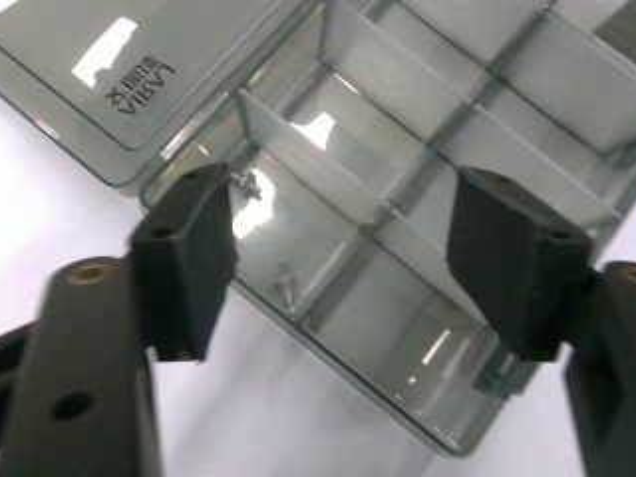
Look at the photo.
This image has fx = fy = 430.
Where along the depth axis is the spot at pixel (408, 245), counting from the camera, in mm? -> Approx. 158 millimeters.
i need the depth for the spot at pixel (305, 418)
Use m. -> Approx. 0.166 meters.
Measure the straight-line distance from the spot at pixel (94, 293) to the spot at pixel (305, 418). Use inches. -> Approx. 4.6 inches.
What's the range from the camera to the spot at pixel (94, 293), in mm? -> Approx. 71 millimeters.
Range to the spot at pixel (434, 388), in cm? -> Approx. 17.2 centimeters.
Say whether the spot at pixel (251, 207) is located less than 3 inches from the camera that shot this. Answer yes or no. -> No.
